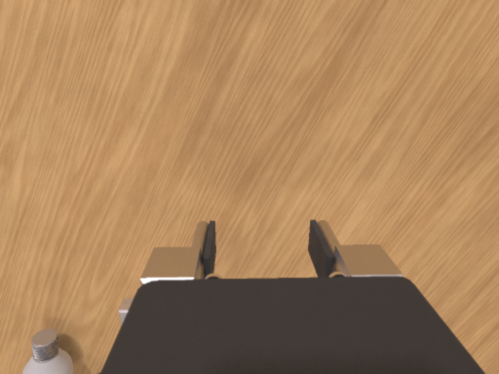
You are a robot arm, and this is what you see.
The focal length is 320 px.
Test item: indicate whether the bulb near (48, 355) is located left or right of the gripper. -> Left.
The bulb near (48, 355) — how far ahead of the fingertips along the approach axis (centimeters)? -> 2.8 centimeters.
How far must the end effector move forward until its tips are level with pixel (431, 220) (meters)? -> 0.062 meters.
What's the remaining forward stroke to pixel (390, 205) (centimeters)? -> 6.0 centimeters.
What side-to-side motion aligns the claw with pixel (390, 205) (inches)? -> Right: 3.3 inches.
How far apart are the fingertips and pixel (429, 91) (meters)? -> 0.124 meters.
